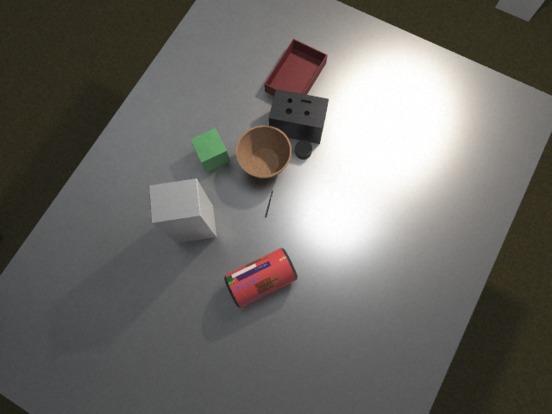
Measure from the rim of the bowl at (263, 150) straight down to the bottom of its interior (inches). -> about 2 in
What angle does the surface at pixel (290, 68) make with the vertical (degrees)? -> about 90 degrees
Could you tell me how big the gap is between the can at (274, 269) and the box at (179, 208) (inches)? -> about 3 in
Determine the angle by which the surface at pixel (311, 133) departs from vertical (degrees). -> about 0 degrees
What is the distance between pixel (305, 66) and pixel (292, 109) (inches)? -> about 6 in
